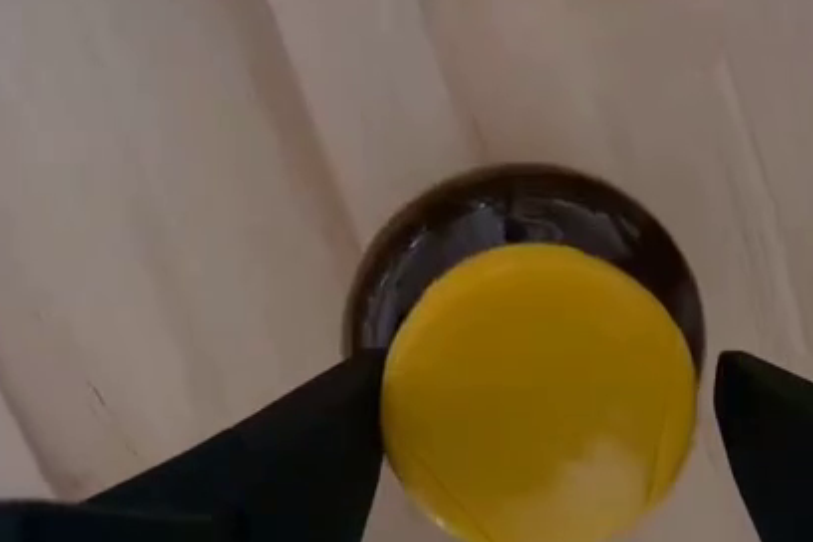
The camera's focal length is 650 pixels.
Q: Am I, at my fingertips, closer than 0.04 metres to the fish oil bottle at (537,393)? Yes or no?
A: yes
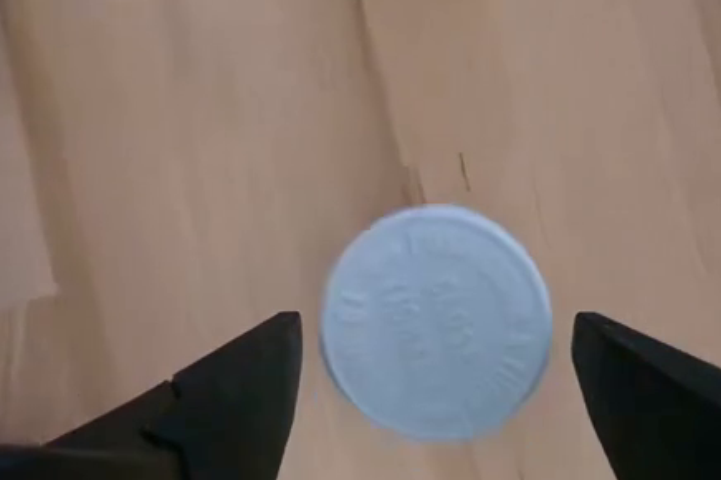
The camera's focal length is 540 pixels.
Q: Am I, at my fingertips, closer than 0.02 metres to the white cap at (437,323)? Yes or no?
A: yes
